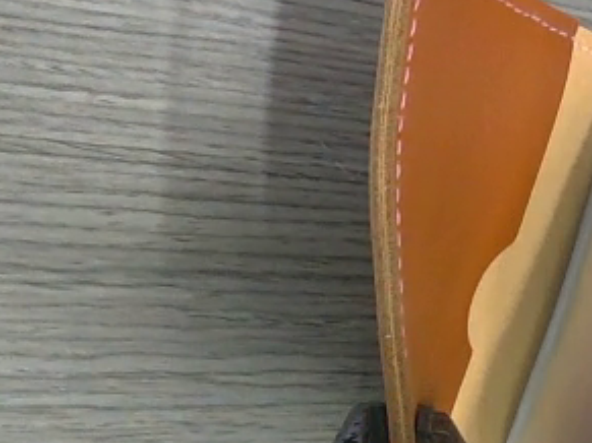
pixel (544,108) observed depth - 5.6 inches
pixel (275,429) observed depth - 6.0 inches
pixel (57,110) observed depth - 5.2 inches
